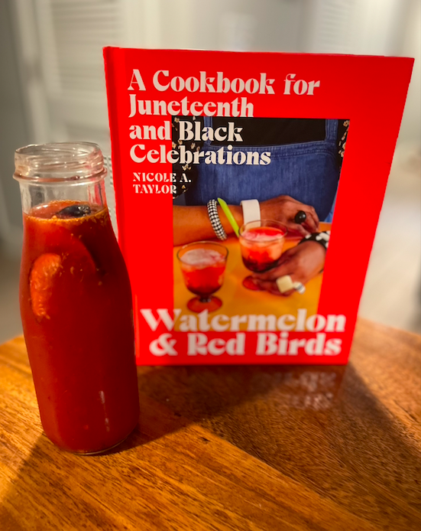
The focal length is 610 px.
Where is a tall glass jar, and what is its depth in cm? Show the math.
Pixel: (76, 298)
Edges: (55, 144), (94, 452)
Span in the image = √((94 − 55)² + (452 − 144)²) = 310 px
Actual span ≈ 17.0 cm
Depth = focal length × actual span / span in the image = 610 × 17.0 / 310 = 33.5 cm
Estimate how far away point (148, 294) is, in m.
0.413
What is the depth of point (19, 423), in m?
0.383
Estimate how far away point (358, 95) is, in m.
0.363
